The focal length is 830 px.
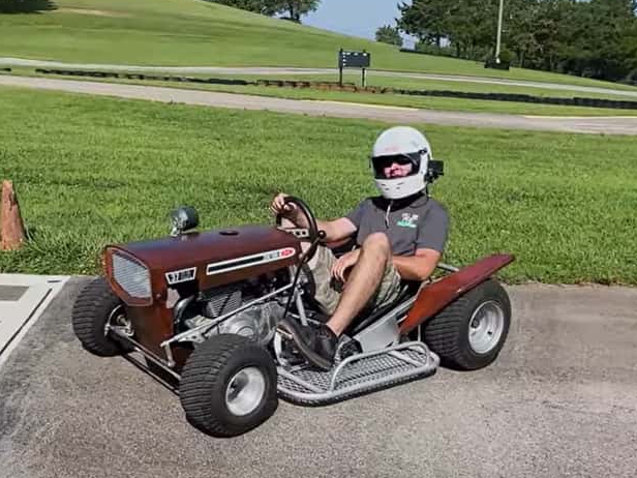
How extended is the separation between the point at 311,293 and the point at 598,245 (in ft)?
13.1

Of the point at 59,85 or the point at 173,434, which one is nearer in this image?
the point at 173,434

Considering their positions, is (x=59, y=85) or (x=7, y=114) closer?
(x=7, y=114)

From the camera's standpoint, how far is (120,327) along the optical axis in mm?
4333

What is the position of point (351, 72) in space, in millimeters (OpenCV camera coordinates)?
(1689, -8576, 43025)

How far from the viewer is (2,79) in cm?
2418

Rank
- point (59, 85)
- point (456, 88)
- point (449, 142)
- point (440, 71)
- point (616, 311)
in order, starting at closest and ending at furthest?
point (616, 311) → point (449, 142) → point (59, 85) → point (456, 88) → point (440, 71)

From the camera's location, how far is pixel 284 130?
15.0 m

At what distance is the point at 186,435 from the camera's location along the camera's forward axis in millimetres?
3653

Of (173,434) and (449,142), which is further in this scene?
(449,142)

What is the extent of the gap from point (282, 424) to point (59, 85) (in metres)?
20.9

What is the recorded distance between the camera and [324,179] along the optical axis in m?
10.0

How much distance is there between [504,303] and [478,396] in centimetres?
73

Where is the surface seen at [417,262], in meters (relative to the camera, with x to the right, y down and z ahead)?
(0.52, 0.12, 4.41)

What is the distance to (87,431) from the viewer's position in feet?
12.0

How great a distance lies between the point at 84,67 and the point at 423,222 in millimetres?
33720

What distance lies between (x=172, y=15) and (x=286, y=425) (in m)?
75.3

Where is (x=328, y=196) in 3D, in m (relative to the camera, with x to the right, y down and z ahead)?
(0.11, -0.46, 8.97)

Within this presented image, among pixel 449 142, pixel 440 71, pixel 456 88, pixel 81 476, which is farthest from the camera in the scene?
pixel 440 71

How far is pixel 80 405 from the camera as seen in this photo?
154 inches

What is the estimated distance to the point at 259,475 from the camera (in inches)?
131

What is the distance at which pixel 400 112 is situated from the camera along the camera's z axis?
21302 mm

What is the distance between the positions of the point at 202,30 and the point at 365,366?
63.4m
